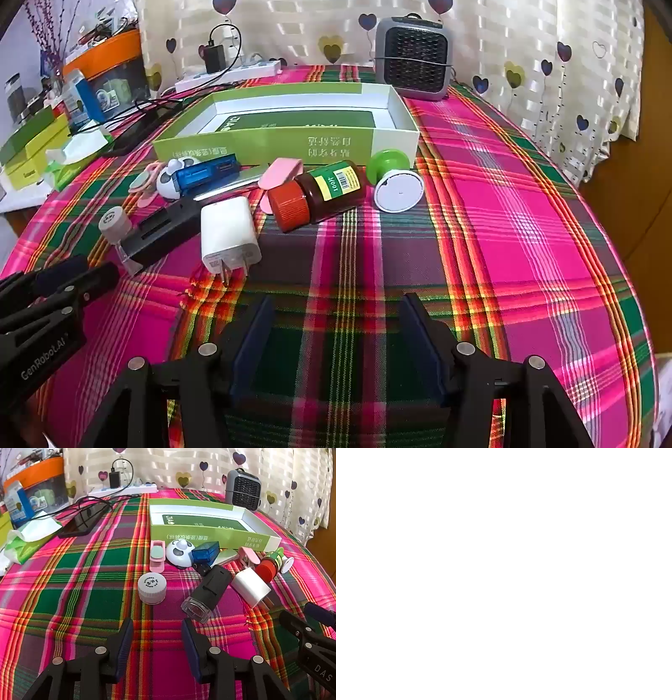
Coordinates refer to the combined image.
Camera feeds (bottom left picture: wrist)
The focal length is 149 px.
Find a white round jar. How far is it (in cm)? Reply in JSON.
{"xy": [152, 588], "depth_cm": 13.2}
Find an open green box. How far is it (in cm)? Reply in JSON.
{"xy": [215, 537], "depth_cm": 19.4}
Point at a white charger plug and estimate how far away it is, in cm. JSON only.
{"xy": [250, 589], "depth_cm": 13.2}
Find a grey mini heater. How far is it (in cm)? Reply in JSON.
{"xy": [242, 488], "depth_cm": 30.5}
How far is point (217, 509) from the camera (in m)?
0.294
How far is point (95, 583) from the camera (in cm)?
16.1
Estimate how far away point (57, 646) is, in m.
0.106
